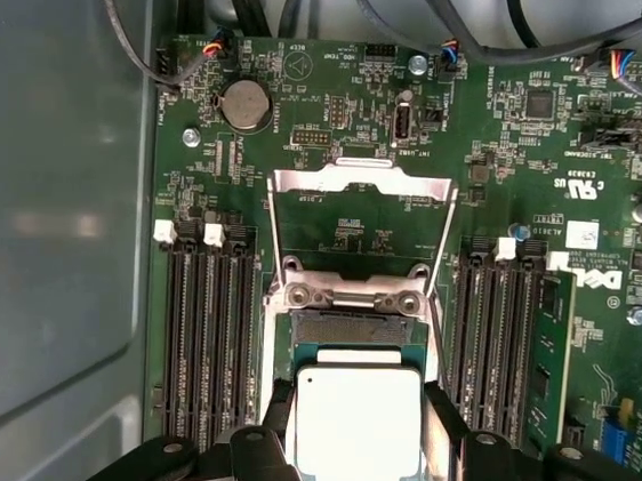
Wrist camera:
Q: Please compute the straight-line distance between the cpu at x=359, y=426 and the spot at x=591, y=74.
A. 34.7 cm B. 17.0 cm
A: B
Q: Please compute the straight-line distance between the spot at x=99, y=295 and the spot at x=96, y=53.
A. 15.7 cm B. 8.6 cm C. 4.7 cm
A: B
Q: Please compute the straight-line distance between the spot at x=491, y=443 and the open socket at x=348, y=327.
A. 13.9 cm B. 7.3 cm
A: B
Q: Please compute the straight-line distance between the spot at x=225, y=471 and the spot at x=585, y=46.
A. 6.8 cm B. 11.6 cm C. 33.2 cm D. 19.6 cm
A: D
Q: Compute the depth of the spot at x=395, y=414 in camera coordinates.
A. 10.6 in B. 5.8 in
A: B
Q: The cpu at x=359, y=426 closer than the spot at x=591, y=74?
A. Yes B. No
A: A
